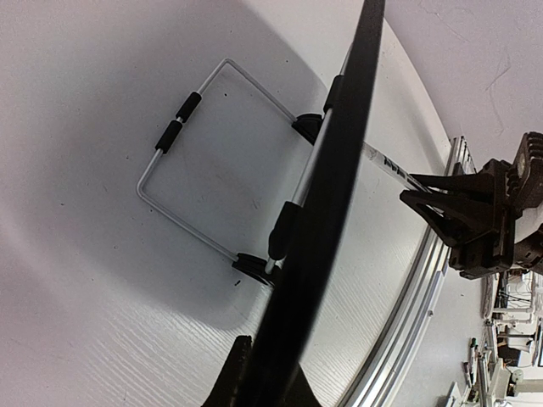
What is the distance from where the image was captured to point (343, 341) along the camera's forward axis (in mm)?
293

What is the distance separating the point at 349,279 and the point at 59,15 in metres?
0.394

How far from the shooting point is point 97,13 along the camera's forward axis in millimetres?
189

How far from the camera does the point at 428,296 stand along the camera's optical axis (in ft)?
1.318

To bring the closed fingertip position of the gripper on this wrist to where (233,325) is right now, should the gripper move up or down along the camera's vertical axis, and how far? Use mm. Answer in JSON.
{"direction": "down", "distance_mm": 53}

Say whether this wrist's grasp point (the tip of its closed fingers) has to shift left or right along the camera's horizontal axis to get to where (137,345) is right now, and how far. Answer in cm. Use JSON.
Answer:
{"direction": "left", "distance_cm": 9.2}

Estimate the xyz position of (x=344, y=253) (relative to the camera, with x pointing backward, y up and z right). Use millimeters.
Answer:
(-312, -62, 90)

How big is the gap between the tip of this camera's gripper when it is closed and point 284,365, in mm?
44

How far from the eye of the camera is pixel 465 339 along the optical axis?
20.39 inches

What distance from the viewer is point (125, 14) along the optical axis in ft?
0.669

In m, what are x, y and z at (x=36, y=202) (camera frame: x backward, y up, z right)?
(-0.153, -0.003, -0.153)

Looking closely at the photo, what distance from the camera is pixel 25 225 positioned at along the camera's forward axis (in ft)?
0.480

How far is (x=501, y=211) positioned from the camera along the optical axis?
0.182 m

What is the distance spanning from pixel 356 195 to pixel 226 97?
0.629 ft

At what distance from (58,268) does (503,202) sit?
340mm

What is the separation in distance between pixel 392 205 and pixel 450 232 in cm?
16.4

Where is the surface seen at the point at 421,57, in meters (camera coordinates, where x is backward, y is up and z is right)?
(-0.552, 0.330, 0.367)

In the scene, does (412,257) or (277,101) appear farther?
(412,257)

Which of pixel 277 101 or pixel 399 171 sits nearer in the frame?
pixel 399 171

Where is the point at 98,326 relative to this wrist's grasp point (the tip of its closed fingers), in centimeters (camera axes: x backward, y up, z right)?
(-7.0, -3.7, -11.5)

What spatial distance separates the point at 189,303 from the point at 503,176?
0.283 m

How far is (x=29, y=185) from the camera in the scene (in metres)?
0.151

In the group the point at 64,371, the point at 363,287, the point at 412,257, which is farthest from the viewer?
the point at 412,257

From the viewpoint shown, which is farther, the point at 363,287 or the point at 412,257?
the point at 412,257

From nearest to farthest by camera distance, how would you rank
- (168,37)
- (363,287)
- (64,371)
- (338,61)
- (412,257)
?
1. (64,371)
2. (168,37)
3. (363,287)
4. (338,61)
5. (412,257)

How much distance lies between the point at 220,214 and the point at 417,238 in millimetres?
344

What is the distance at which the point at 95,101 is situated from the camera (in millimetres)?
185
